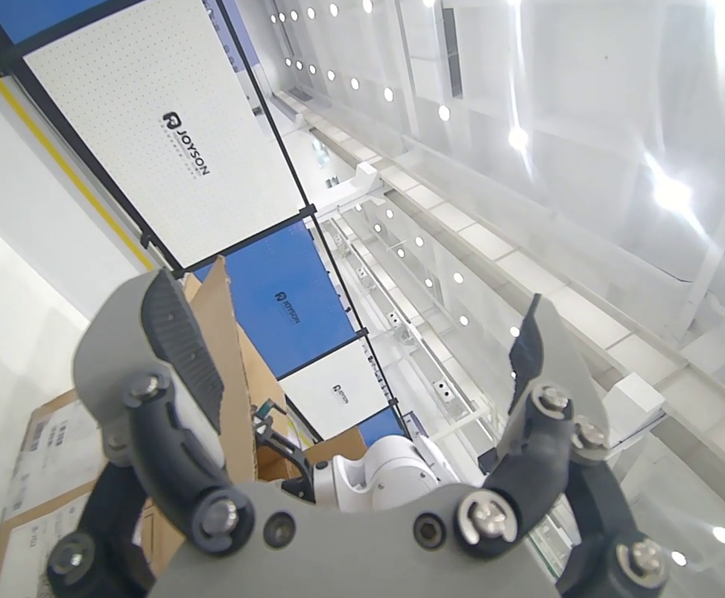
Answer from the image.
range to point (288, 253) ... 2.78 metres
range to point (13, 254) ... 0.42 metres
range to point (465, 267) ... 7.01 metres
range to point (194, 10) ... 1.74 metres
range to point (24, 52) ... 1.59 metres
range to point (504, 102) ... 5.16 metres
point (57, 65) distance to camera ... 1.67 metres
